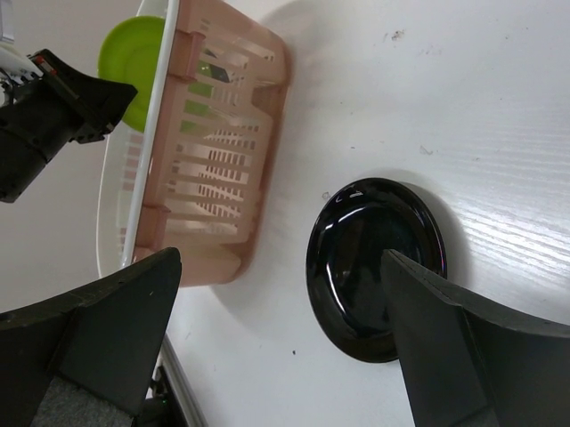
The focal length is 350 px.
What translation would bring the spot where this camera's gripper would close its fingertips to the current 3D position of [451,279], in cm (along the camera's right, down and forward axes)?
(11.7, 2.9, 9.6)

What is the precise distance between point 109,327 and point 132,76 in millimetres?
443

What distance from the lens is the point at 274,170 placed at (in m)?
0.459

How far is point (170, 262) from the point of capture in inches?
5.44

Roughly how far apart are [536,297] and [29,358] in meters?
0.236

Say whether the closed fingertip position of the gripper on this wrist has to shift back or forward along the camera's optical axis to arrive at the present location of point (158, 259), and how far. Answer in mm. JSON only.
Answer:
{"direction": "back", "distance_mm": 23}

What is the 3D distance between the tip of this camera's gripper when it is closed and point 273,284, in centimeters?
28.6

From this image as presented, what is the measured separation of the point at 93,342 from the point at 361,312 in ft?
0.792

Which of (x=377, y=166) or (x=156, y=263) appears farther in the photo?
(x=377, y=166)

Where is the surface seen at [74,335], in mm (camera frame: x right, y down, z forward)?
(-49, 28, 78)

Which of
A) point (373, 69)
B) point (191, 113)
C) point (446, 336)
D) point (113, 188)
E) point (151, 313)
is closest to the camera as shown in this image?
point (446, 336)

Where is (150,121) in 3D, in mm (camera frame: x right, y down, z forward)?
(-141, -89, 345)

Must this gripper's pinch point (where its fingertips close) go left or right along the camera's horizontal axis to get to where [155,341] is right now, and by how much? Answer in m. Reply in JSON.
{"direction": "left", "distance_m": 0.043}

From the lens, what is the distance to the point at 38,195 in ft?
2.295

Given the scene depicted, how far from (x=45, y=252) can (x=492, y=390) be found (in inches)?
34.26

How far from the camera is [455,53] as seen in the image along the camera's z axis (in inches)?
10.42

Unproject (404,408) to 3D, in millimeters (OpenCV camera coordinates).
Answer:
(84, 149, 261)

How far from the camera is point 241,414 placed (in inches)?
17.67

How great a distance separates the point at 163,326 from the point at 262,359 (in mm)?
328

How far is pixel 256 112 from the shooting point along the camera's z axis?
16.85 inches

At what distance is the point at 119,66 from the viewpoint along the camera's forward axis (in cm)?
43.9

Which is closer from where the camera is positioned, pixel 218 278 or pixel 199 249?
pixel 199 249

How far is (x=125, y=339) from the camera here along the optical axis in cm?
10.1

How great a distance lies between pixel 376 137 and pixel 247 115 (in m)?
0.171

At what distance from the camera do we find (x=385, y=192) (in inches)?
11.01

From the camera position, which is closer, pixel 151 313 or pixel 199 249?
pixel 151 313

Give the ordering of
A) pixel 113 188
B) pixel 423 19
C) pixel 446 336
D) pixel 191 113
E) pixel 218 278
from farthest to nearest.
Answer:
pixel 113 188 → pixel 218 278 → pixel 191 113 → pixel 423 19 → pixel 446 336
